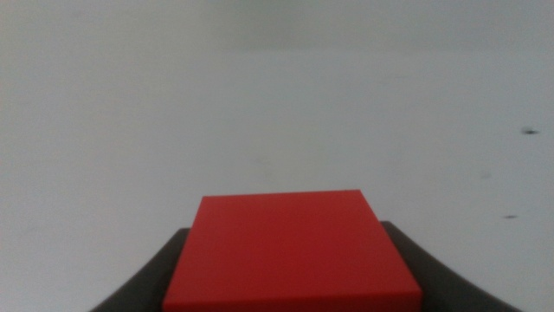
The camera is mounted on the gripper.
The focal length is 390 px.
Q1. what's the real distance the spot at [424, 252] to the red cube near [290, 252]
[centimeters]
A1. 3.5 cm

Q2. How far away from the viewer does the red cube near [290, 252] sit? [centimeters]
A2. 8.6 cm

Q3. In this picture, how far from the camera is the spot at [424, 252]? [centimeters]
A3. 9.6 cm

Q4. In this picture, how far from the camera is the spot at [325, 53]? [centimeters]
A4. 22.4 cm

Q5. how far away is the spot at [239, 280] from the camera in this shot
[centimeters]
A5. 7.7 cm

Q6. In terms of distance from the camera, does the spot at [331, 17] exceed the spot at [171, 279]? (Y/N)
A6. Y

